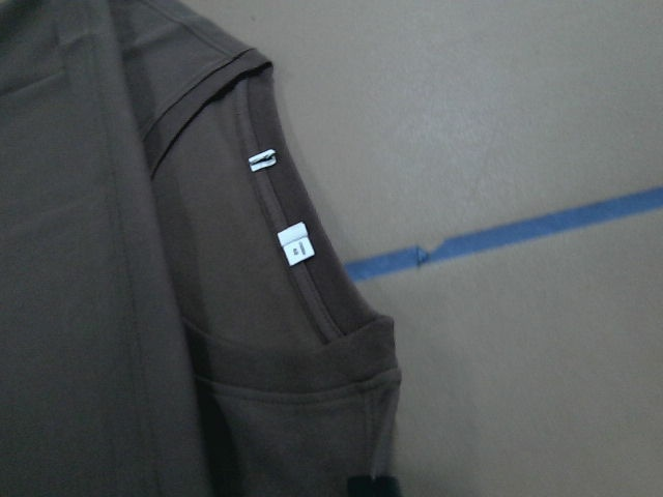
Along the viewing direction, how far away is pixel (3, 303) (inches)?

9.7 in.

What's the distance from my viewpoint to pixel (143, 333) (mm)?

218 mm.

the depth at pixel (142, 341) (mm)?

216 mm.

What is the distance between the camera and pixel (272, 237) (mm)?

228 mm.

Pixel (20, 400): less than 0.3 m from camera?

Yep.

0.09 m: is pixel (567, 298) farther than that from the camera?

Yep.

